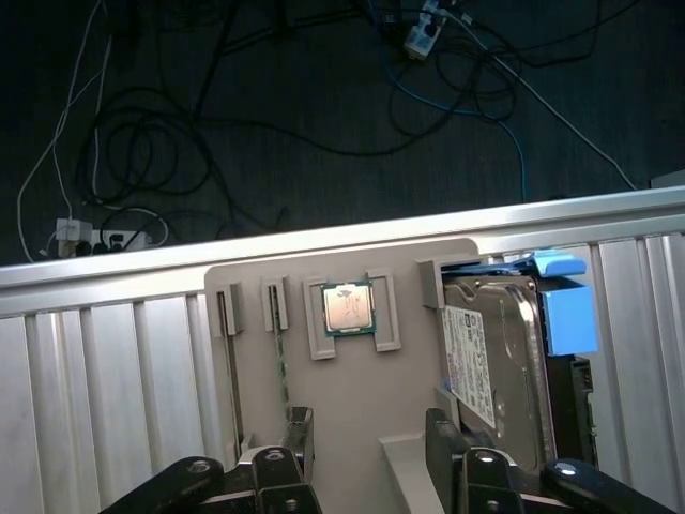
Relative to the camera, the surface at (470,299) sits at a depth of 0.239 m.
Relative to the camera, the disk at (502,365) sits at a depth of 0.203 m.
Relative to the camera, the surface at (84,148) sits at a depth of 1.125 m.
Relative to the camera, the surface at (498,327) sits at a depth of 0.202 m.
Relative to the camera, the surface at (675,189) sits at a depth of 0.338 m.
